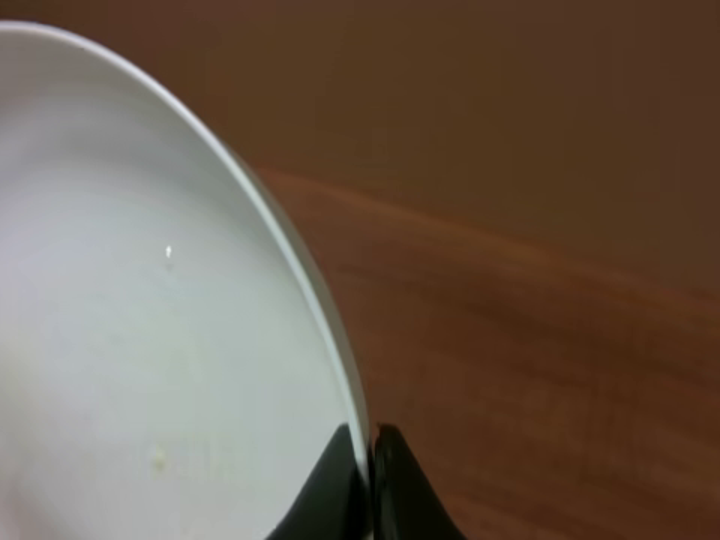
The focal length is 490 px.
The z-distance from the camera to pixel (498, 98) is 368 mm.
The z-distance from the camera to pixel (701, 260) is 388 mm.
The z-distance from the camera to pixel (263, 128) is 489 mm.
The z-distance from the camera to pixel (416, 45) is 366 mm.
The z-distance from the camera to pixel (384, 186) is 476 mm.
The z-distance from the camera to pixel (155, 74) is 499 mm.
